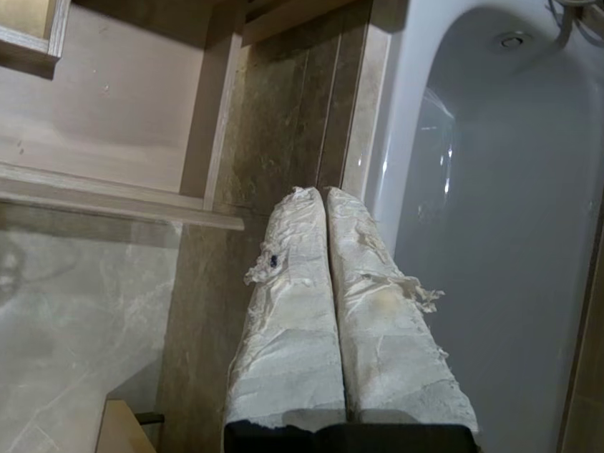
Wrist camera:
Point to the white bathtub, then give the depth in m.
(504, 187), 1.198 m
